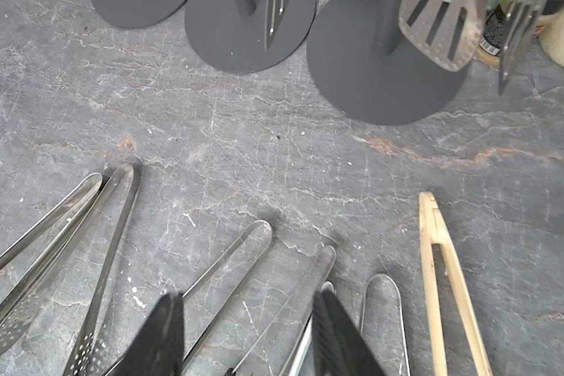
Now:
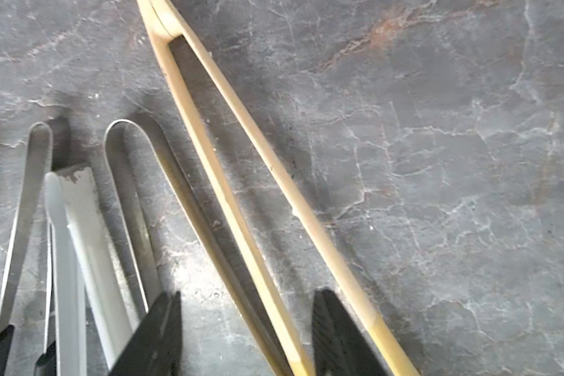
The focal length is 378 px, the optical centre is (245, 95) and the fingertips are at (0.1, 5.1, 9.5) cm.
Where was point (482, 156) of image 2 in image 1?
out of view
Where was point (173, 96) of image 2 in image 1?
[422, 278]
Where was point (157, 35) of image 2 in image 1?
[431, 238]
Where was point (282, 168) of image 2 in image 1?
out of view
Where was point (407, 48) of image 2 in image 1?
out of view
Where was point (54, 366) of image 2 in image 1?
out of view
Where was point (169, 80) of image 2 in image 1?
[425, 267]
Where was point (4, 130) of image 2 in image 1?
[288, 234]
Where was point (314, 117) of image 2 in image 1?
[515, 351]
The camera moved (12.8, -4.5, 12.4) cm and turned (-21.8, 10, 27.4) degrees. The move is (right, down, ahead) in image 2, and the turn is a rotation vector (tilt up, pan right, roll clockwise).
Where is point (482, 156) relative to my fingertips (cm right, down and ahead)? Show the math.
Same point in image 1: out of view, so can't triangulate
Estimated depth ≈ 17.6 cm
Right of the camera ≈ 11.0 cm
Down from the camera ≈ 2.6 cm
From the fingertips = (right, down, depth) - fingertips = (11.0, 2.6, 17.6) - (0.1, 5.1, 9.5) = (10.9, -2.5, 8.1) cm
Would closing now pinch that exact spot? no
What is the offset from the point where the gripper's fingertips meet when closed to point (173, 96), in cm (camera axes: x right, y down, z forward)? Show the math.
Same point in image 1: (422, 278)
Lens distortion: small
With the camera's turn undone = (422, 278) rotated by (21.8, -10, -27.4) degrees = (364, 48)
Parallax in x = 364 - 173 = 191 px
Pixels from centre = 364 - 245 = 119 px
Depth = (focal length · move right - pixels from centre · move ahead) / parallax = (378 · 12.8 - 119 · 12.4) / 191 = (4838.4 - 1475.6) / 191 = 3362.8 / 191 = 17.6 cm
Right of the camera = (x - centre x) · depth / focal length = (173 - 245) · 17.6 / 378 = -3.4 cm
Down from the camera = (y - centre y) · depth / focal length = (96 - 95) · 17.6 / 378 = 0.0 cm
From the fingertips = (right, down, depth) - fingertips = (-3.4, 0.0, 17.6) - (0.1, 5.1, 9.5) = (-3.5, -5.1, 8.1) cm
Would closing now pinch that exact spot? no
